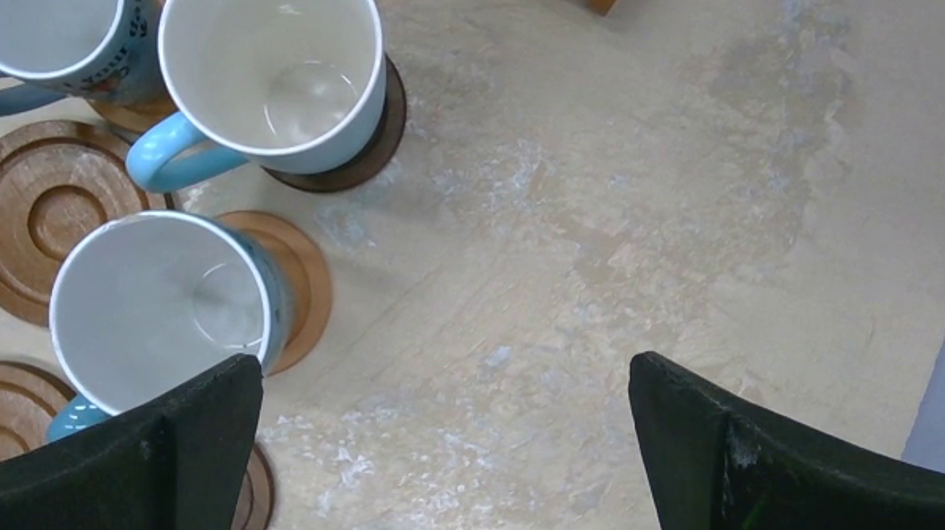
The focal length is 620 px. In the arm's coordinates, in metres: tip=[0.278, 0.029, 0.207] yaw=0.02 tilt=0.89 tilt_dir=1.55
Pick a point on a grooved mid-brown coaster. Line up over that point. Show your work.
Grooved mid-brown coaster: at (49, 182)
Spot straight below the gripper: (431, 324)
Gap right in the image ≈ -0.199 m
Gap up in the image ≈ 0.077 m
Image right, in the arm's axes = (cos(yaw), sin(yaw)) = (cos(0.02), sin(0.02)) = (1.000, 0.020)
Image up, in the arm's axes = (-sin(yaw), cos(yaw)) = (-0.020, 1.000)
Move = gap right × image right + gap up × image up = -0.199 × (1.000, 0.020) + 0.077 × (-0.020, 1.000) = (-0.201, 0.073) m
Goal = tip + move = (0.278, 0.029) + (-0.201, 0.073) = (0.077, 0.102) m
Distance to move = √((-0.201)² + 0.073²) = 0.214 m
Lined up before the move (within 0.02 m)? 0.214 ≥ 0.02, so no
